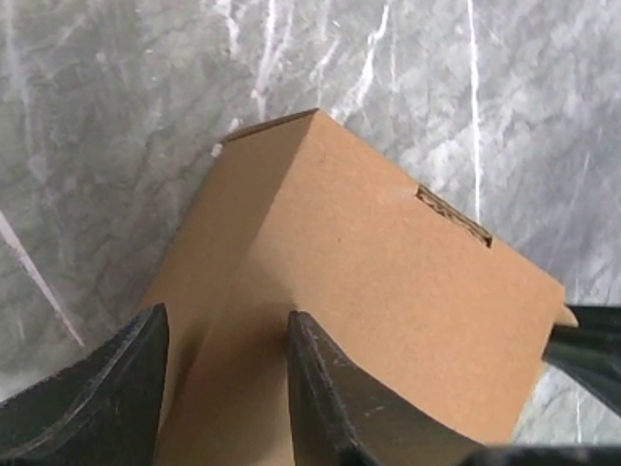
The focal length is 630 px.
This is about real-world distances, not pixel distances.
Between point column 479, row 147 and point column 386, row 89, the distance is 5.8 centimeters.
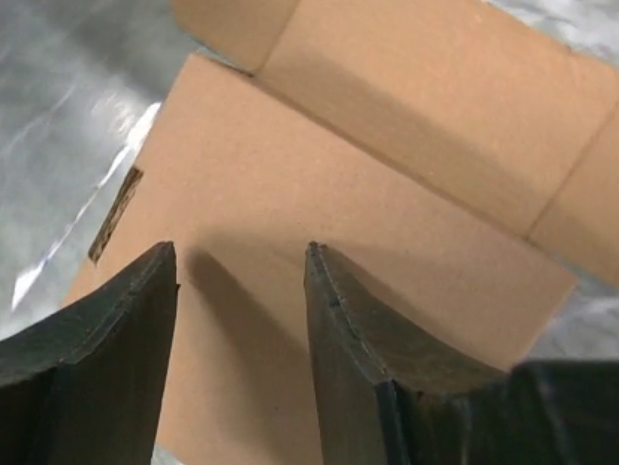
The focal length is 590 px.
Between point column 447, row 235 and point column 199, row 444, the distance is 8.7 centimeters.
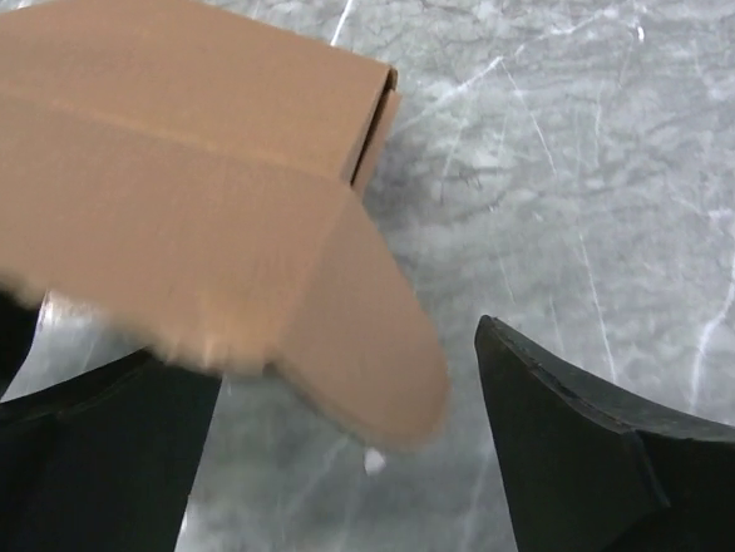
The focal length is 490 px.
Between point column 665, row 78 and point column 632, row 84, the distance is 2.0 centimeters.
